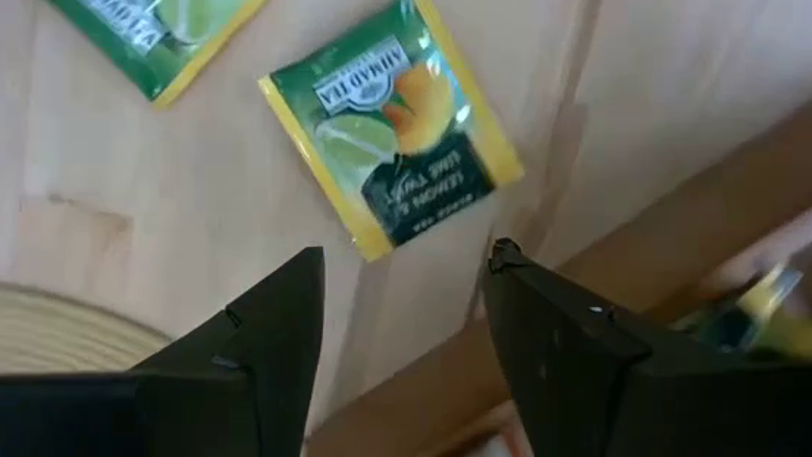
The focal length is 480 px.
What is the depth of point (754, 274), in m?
0.128
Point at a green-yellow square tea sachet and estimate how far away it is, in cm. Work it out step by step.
Pixel: (378, 103)
Endpoints: (341, 37), (448, 215)
Size in pixels = √((448 − 341)² + (215 − 37)²) = 208 px
Real size ≈ 7.3 cm
Depth = focal length × real size / size in pixels = 480 × 7.3 / 208 = 16.8 cm
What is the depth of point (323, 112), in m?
0.165
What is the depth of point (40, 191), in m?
0.178
